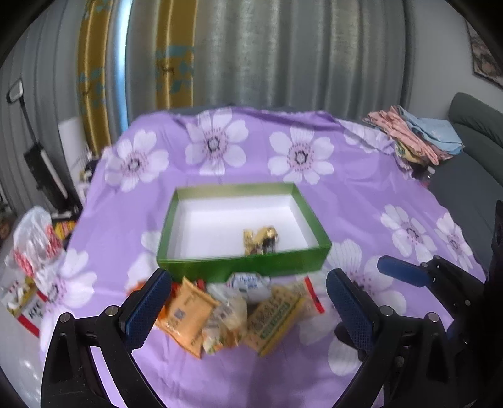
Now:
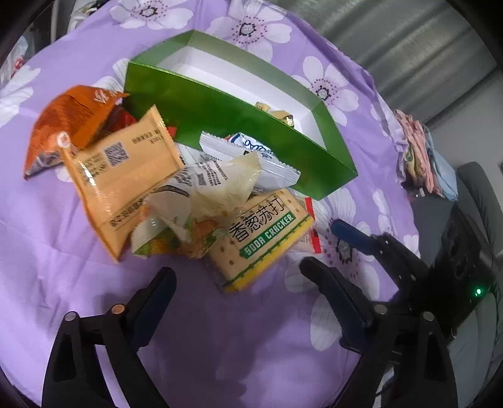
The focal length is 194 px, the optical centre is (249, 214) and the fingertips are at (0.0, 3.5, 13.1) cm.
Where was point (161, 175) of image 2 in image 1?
[206, 314]
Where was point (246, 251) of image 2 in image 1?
[263, 335]
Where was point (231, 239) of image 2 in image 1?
[254, 331]
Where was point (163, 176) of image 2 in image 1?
[207, 314]
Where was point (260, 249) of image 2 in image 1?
[271, 331]
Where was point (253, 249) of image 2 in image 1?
[267, 332]
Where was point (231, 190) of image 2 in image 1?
[237, 314]
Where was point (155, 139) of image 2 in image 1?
[194, 298]
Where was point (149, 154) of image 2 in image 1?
[195, 307]
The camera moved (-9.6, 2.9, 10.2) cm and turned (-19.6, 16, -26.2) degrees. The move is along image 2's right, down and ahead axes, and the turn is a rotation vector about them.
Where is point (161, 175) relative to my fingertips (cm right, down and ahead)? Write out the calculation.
In image 1: (206, 314)
Lens distortion: too large to triangulate
Estimated depth: about 11.9 cm
Right of the camera: about -5.9 cm
Down from the camera: about -2.6 cm
Offset = (right, down, depth) - fingertips = (-5.9, -2.6, 11.9) - (0.0, 3.5, 13.1) = (-5.9, -6.1, -1.2) cm
Would the fingertips close on that exact spot? no
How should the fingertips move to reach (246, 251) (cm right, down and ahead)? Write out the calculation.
In image 1: (263, 335)
Lens distortion: too large to triangulate
Estimated depth: about 13.9 cm
Right of the camera = (x - centre x) * depth / focal length = (246 - 249) * 13.9 / 194 = -0.2 cm
Down from the camera = (y - centre y) * depth / focal length = (251 - 214) * 13.9 / 194 = 2.7 cm
Offset = (right, down, depth) - fingertips = (-0.2, 2.7, 13.9) - (0.0, 3.5, 13.1) = (-0.2, -0.8, 0.8) cm
Would the fingertips close on that exact spot? maybe
